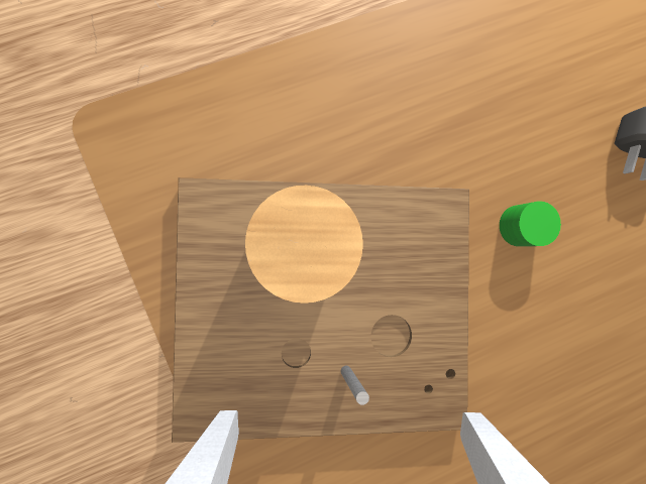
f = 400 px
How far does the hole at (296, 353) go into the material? 0.004m
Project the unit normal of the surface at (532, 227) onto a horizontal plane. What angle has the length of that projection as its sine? 0 degrees
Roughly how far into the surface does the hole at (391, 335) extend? 0.004m
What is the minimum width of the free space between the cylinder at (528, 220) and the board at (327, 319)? 0.026m
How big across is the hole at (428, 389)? 0.005m
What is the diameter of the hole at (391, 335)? 0.025m
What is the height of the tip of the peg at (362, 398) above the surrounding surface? 0.042m
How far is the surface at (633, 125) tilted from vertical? 3 degrees
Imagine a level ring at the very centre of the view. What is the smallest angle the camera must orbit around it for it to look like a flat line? 83 degrees
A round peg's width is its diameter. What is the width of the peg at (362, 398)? 0.006m
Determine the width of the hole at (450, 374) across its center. 0.006m
